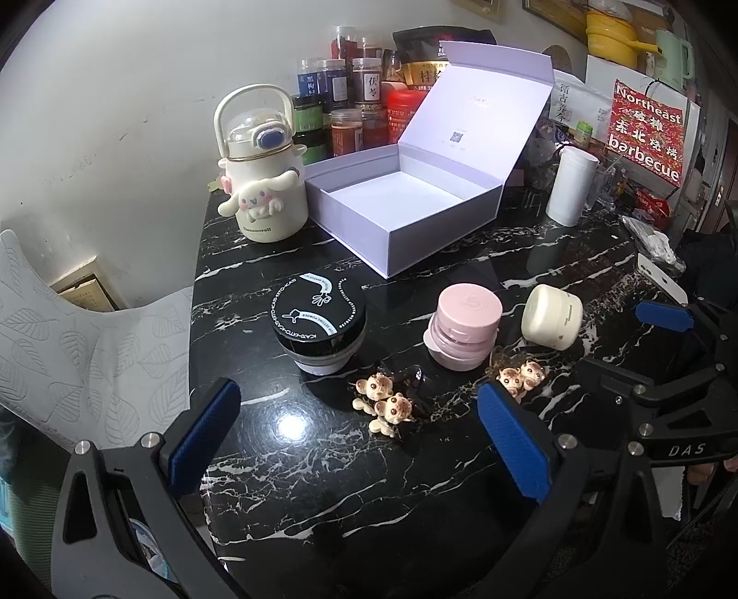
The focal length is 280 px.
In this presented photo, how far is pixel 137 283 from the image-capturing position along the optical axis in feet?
2.16

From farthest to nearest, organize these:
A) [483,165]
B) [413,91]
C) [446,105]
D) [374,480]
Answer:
[413,91] > [446,105] > [483,165] > [374,480]

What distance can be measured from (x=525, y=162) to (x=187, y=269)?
881mm

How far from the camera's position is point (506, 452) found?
0.08 meters

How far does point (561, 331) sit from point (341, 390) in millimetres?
192

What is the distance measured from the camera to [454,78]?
398 mm

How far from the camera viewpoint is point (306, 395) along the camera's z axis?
0.693 ft

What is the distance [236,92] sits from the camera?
0.22 metres

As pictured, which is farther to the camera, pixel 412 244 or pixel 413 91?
pixel 413 91

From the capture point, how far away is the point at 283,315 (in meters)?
0.18

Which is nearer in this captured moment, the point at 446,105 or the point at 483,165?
the point at 483,165

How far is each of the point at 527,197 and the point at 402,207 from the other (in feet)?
0.87

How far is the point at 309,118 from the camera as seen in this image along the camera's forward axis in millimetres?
458

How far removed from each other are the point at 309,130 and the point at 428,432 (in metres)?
0.53

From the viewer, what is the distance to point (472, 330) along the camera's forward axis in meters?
0.19

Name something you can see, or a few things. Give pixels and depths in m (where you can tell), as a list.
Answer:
- cream jar (550, 316): 0.200 m
- leaf-patterned chair (69, 346)
- black-lidded jar (318, 323): 0.176 m
- open lavender box (405, 203): 0.410 m
- pink jar (466, 323): 0.186 m
- cream cartoon kettle bottle (262, 176): 0.277 m

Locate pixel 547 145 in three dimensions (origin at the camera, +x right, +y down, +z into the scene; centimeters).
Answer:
(36.3, -28.9, 40.4)

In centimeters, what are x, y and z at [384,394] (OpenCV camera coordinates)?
(1.5, 6.2, 17.0)
